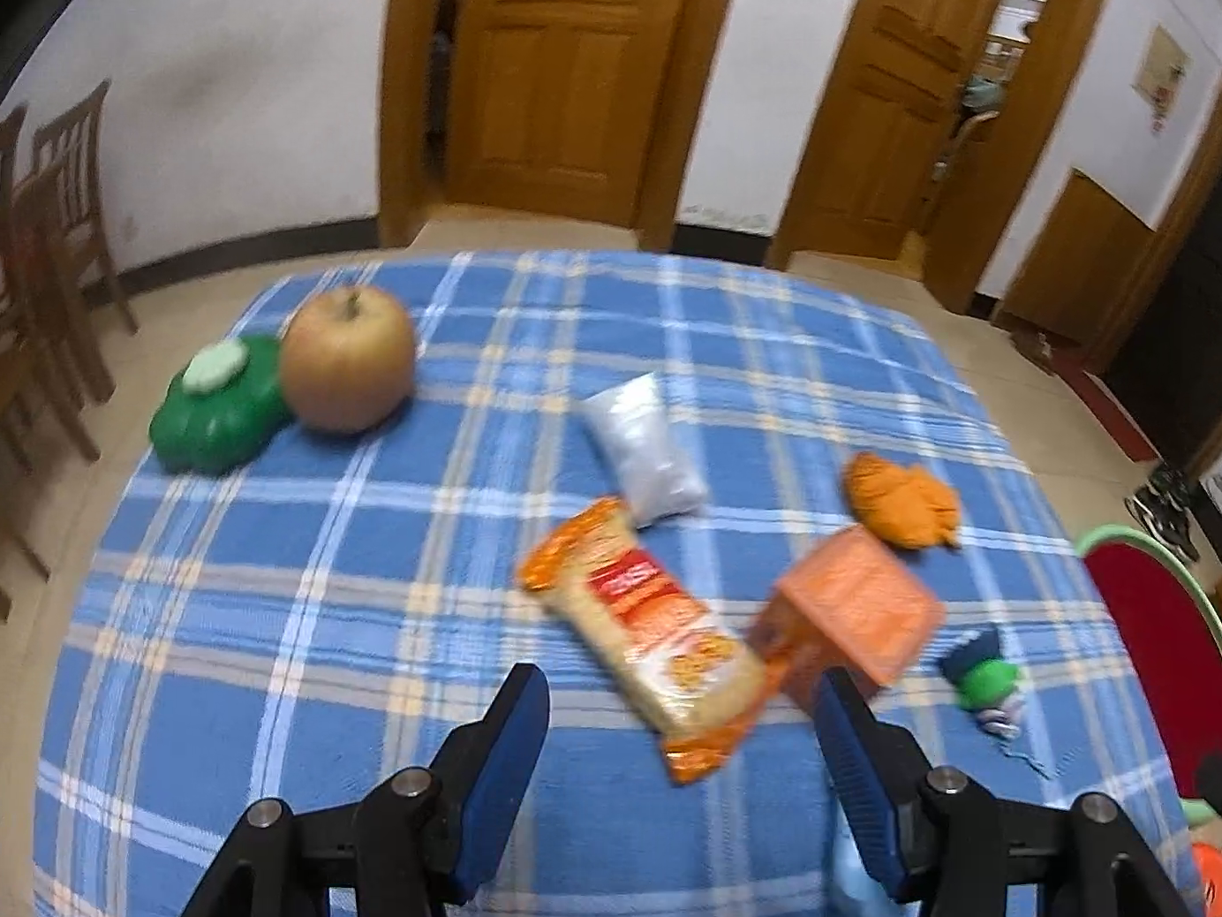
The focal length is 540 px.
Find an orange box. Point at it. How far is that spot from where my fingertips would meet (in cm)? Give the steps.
Where the fingertips would meet: at (686, 676), depth ≈ 13.1 cm
Orange box: at (848, 606), depth ≈ 16.2 cm
Forward = object depth − fingertip depth = 16.2 − 13.1 = 3.1 cm
Right of the fingertips ≈ 5.0 cm
Down from the fingertips ≈ -1.3 cm
Straight-line distance = √(forward² + right² + down²) = √(3.1² + 5.0² + (-1.3)²) = 6.0 cm
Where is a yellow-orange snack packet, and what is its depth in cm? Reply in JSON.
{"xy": [686, 674], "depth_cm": 16.2}
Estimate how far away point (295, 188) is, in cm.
112.2
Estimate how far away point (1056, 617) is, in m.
0.24
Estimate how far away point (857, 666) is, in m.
0.15
